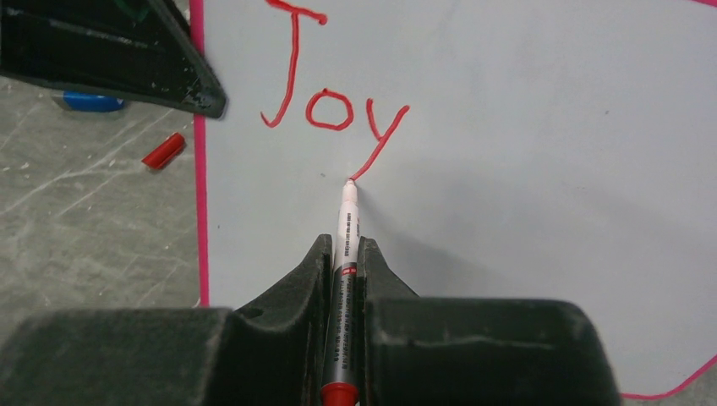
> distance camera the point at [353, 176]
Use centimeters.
20.4 centimeters or so.
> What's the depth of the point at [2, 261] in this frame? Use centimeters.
I'd estimate 29.1 centimeters.
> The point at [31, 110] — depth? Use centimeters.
It's roughly 33.5 centimeters from the lens.
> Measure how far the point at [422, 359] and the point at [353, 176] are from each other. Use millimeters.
Approximately 175 millimeters.
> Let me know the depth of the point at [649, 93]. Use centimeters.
Somewhere near 17.7 centimeters.
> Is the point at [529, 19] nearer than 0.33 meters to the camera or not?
Yes.
